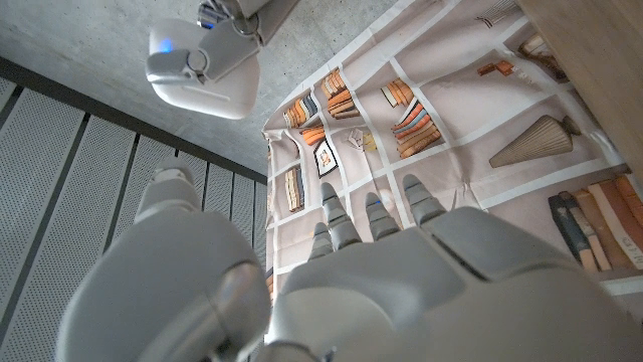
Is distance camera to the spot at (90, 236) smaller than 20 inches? no
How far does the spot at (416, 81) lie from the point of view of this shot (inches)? 24.9 inches
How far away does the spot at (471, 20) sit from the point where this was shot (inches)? 23.3 inches
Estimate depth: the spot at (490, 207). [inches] 17.9 inches
